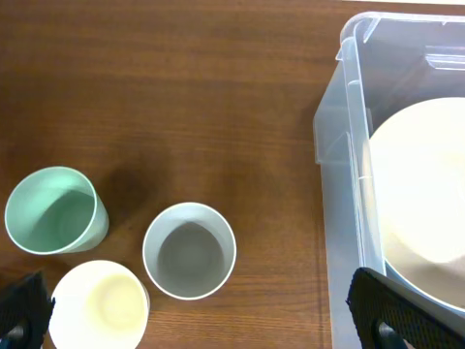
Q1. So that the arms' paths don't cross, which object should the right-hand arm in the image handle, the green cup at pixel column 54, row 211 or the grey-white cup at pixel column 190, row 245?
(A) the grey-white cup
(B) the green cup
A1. (A)

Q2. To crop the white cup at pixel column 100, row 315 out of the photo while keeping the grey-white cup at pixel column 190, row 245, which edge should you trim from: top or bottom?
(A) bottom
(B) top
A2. (A)

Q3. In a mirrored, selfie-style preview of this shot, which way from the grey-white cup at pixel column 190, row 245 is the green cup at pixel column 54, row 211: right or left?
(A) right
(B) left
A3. (A)

